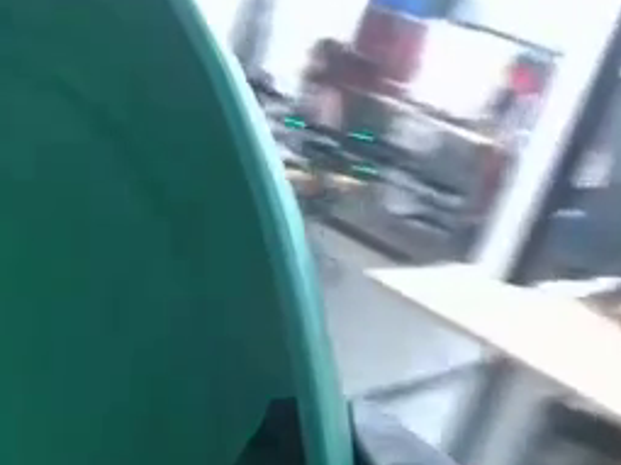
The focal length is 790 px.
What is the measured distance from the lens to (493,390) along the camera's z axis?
7.223 feet

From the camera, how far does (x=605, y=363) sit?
193.1 cm

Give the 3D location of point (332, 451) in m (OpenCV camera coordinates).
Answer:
(0.002, 0.023, 0.083)

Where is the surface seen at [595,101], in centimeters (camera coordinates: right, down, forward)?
(72.8, -33.3, 209.1)

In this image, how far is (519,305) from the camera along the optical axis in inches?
86.29

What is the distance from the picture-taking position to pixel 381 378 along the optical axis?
346.5cm

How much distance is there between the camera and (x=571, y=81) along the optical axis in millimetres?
2093

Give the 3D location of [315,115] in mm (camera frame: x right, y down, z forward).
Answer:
(17, -538, 3762)

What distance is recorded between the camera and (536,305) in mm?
2254

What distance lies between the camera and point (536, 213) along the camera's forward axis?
2167 millimetres

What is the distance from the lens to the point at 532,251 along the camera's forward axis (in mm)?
2217

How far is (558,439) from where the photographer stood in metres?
2.217
